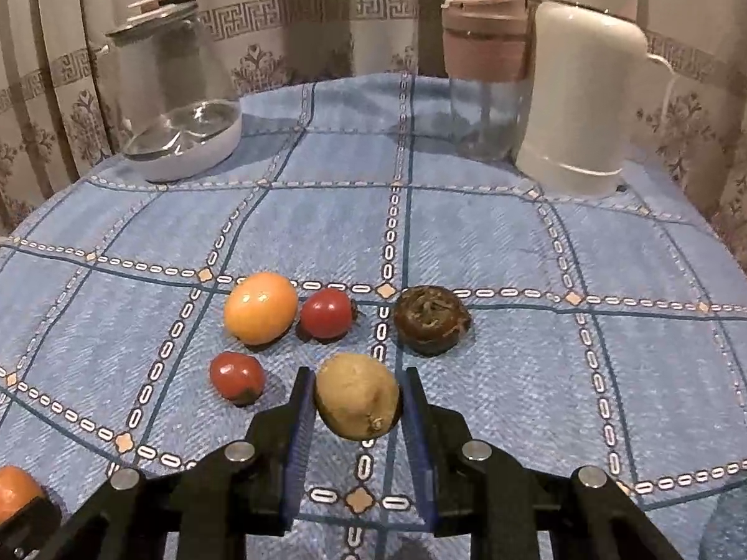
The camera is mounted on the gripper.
Q1. If the hand sits mid-frame, which side of it, right or left, has less room to spare because of the small red fruit at (236,378)?
A1. Left

Q2. Sliding a ruler held flat across the picture from its bottom edge upward, which of the white thermos or the dark brown wrinkled fruit at (432,320) does the ruler reach first?
A2. The dark brown wrinkled fruit

Q3. Assuming x increases rightward, does the yellow-orange round fruit at (261,307) have a larger x-coordinate than the image's centre pixel?
A3. No

Q4. Assuming identical actual sizes, which would cover fewer pixels: the yellow-orange round fruit at (261,307) or the yellowish-brown oval fruit at (357,396)?
A4. The yellow-orange round fruit

Q5. If the white thermos is the target, which direction of camera turn would worsen the aim, right or left?
A5. Left

Q6. After a quarter turn clockwise of the image, which of the yellowish-brown oval fruit at (357,396) or the white thermos lies closer to the left edge?
A6. The yellowish-brown oval fruit

